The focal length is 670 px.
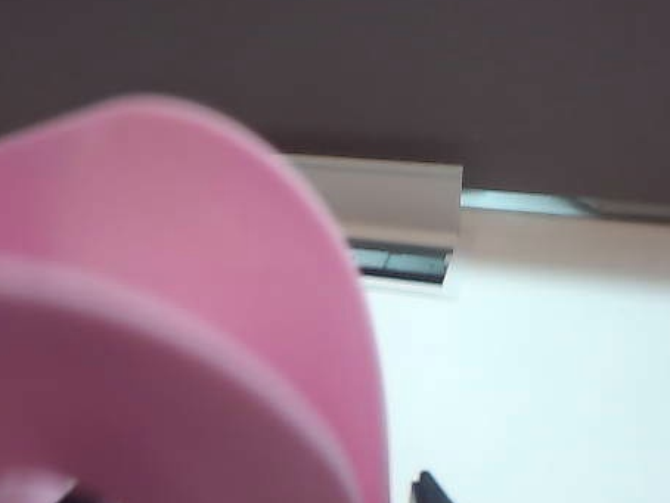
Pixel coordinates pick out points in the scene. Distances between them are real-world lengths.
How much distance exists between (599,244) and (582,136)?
90mm

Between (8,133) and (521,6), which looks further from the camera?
(8,133)

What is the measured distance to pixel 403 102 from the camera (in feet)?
1.91

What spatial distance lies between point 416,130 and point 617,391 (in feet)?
0.96

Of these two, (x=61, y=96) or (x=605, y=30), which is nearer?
(x=605, y=30)

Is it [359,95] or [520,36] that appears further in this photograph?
[359,95]

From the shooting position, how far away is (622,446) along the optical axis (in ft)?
1.11

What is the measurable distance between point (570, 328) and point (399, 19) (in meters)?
0.28

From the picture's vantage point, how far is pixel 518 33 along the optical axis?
529 mm

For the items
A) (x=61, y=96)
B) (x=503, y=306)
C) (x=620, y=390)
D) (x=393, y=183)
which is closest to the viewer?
(x=620, y=390)

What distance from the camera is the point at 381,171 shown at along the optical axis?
1.907ft

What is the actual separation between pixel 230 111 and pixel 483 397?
0.38 m

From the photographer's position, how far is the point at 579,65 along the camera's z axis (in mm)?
528

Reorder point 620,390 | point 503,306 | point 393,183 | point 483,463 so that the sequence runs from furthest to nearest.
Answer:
point 393,183 → point 503,306 → point 620,390 → point 483,463

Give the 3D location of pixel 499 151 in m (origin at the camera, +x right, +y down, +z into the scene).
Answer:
(0.142, -0.087, 0.578)

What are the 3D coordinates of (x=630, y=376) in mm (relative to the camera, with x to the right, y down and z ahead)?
(169, 72, 389)

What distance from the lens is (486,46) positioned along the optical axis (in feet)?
1.77

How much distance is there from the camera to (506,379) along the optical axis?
39.0 centimetres

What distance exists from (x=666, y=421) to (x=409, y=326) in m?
0.16

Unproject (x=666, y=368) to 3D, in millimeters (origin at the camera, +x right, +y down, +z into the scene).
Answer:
(192, 67, 396)

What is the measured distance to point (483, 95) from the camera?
0.56m

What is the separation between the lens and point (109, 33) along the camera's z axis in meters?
0.63

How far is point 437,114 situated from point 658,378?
0.937 ft
